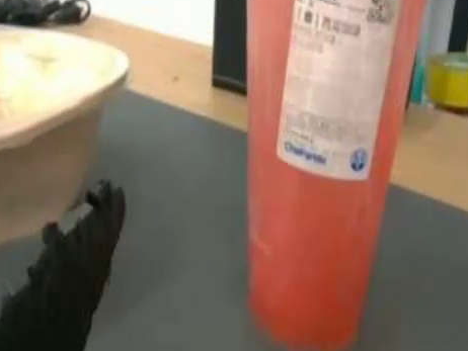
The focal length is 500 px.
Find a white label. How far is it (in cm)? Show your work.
Position in the image: (346, 4)
Endpoints: (288, 60), (388, 74)
Apparent size = √((388 - 288)² + (74 - 60)²) = 101 px
Real size ≈ 3.7 cm
Depth = focal length · real size / apparent size = 500 · 3.7 / 101 = 18.3 cm
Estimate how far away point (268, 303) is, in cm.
22.3
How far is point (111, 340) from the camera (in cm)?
22.4
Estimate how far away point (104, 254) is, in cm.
11.5
